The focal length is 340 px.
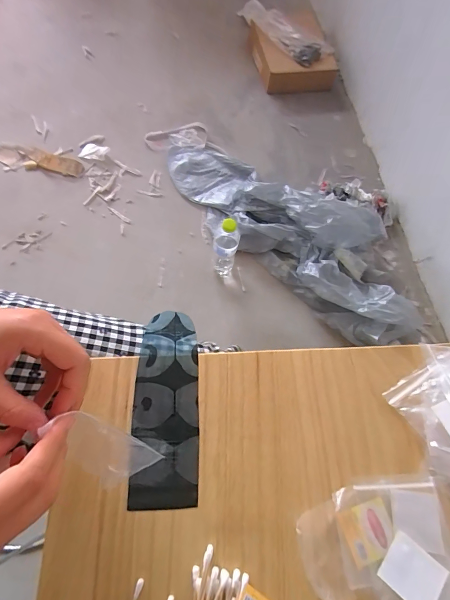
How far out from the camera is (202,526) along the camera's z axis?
299 millimetres

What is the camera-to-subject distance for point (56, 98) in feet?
3.821

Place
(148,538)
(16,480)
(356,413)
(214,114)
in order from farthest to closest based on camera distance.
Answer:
(214,114) > (356,413) > (148,538) > (16,480)

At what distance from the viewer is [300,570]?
290 millimetres

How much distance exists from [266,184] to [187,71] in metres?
0.751

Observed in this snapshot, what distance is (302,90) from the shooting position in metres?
1.164

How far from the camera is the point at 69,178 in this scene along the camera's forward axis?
1.047m

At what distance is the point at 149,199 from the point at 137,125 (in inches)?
12.62

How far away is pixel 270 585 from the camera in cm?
29.0

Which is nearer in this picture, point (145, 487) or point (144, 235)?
point (145, 487)

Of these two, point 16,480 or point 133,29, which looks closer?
point 16,480

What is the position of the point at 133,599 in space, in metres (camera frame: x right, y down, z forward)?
(-0.071, 0.229, 0.282)

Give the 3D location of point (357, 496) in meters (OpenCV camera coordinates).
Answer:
(0.116, 0.170, 0.312)

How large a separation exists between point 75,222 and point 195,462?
89.5 cm

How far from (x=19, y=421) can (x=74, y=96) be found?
52.67 inches

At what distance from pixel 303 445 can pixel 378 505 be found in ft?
0.255

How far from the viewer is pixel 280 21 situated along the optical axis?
1153 millimetres

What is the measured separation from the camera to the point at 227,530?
297 mm

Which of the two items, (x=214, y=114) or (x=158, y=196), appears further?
(x=214, y=114)

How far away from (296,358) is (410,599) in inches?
7.86

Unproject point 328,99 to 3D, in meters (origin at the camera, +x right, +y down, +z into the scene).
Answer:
(0.377, -0.740, 1.166)

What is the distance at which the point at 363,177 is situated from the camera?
108.0 centimetres

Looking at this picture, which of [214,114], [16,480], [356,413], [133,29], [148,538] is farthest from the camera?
[133,29]
